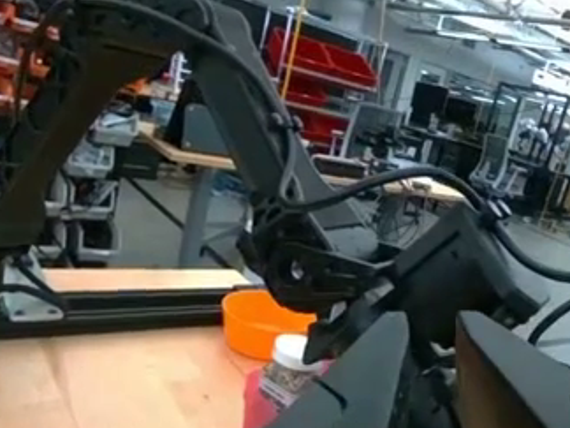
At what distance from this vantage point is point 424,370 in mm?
324

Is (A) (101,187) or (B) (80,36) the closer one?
(B) (80,36)

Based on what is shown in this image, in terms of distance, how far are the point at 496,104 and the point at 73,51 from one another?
224.36 inches

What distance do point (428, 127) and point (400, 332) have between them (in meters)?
5.833

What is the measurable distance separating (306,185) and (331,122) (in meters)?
4.381

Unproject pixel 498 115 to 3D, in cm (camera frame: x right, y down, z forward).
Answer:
(219.4, -101.2, 557.8)

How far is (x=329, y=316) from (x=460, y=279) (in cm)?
9.2

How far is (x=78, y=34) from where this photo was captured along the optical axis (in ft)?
1.473

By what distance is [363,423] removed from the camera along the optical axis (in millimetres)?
62

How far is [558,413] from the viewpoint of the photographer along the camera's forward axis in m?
0.060

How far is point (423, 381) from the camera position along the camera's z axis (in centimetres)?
31.9

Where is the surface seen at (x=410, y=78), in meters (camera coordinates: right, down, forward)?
(1.274, -1.354, 5.603)

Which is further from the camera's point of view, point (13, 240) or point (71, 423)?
point (13, 240)

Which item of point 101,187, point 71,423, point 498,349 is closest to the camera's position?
point 498,349

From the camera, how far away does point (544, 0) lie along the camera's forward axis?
202.95 inches

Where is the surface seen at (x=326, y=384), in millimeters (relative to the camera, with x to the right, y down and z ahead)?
(6, 22, 73)

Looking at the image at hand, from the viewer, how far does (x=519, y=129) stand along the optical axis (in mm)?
5536

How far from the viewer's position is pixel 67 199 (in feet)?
7.467

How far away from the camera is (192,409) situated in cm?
56.9

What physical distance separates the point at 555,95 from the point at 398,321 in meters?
6.050

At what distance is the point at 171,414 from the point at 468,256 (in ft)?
1.204

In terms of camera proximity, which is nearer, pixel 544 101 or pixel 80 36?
pixel 80 36

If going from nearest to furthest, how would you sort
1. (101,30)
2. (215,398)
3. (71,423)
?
1. (101,30)
2. (71,423)
3. (215,398)
